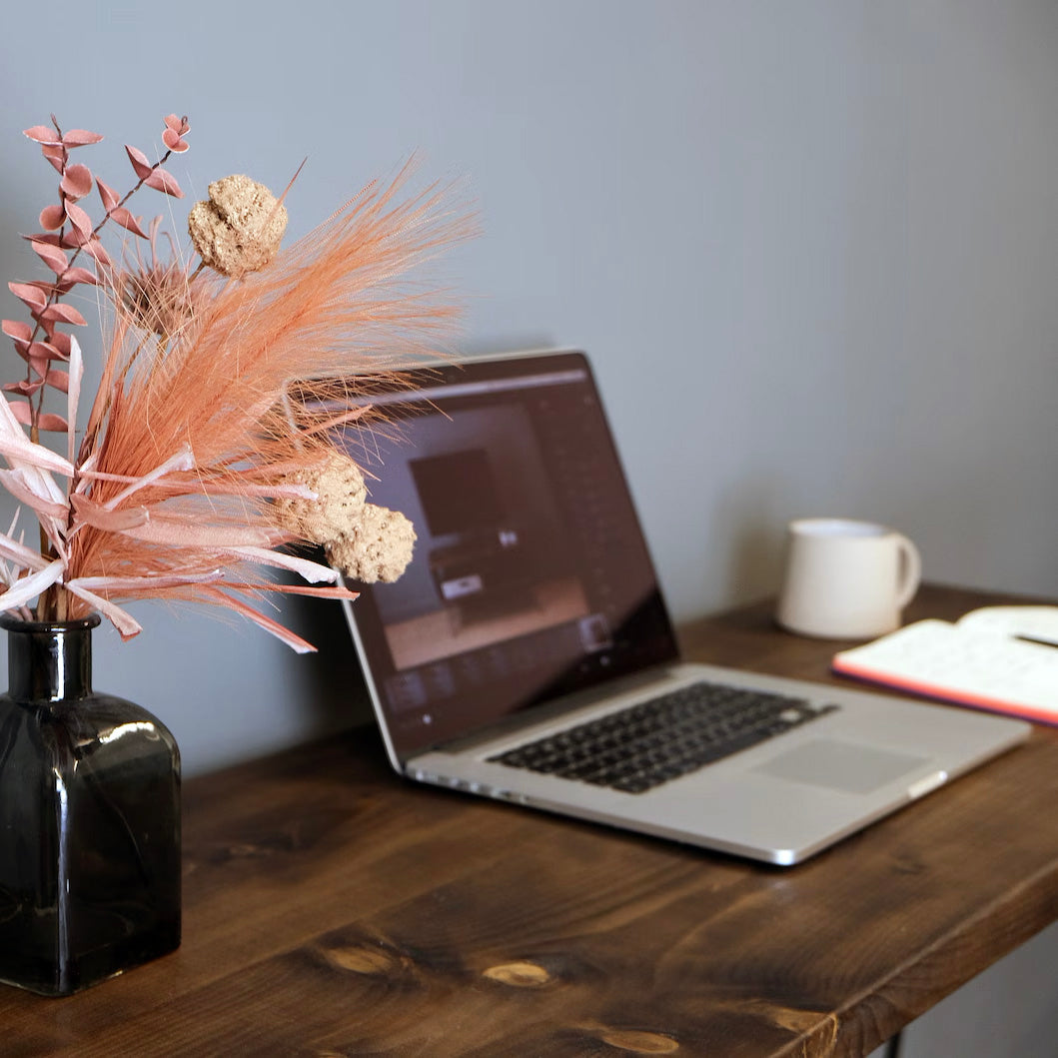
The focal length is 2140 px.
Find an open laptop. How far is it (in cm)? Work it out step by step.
Location: (594, 642)
Endpoints: (346, 442), (848, 832)
Size in pixels = √((848 − 346)² + (832 − 442)²) = 636 px
Physical size ≈ 38.7 cm
Depth = focal length × physical size / size in pixels = 2140 × 38.7 / 636 = 130.2 cm
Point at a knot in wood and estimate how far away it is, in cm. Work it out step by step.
Location: (519, 974)
Endpoints: (483, 972), (550, 976)
Size in pixels = √((550 − 483)² + (976 − 972)²) = 67 px
Physical size ≈ 3.2 cm
Depth = focal length × physical size / size in pixels = 2140 × 3.2 / 67 = 102.2 cm
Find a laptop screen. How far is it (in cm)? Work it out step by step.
Location: (503, 545)
Endpoints: (500, 717), (503, 359)
Size in pixels = √((503 − 500)² + (717 − 359)²) = 358 px
Physical size ≈ 22.3 cm
Depth = focal length × physical size / size in pixels = 2140 × 22.3 / 358 = 133.3 cm
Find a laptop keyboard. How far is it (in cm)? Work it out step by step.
Location: (663, 736)
Endpoints: (489, 758), (835, 708)
Size in pixels = √((835 − 489)² + (758 − 708)²) = 350 px
Physical size ≈ 21.0 cm
Depth = focal length × physical size / size in pixels = 2140 × 21.0 / 350 = 128.4 cm
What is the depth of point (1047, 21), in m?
2.02
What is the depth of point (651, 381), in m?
1.56
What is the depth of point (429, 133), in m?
1.34
